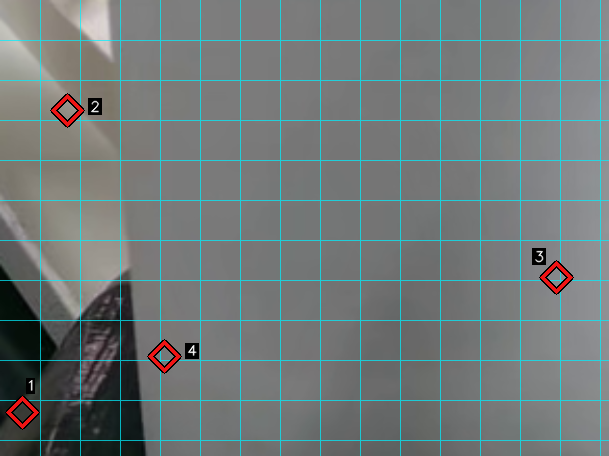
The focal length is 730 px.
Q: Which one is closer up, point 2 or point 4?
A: Point 4.
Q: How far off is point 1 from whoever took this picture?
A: Approx. 63 millimeters.
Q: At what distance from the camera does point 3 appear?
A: Approx. 53 millimeters.
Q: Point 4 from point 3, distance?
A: Approx. 30 millimeters.
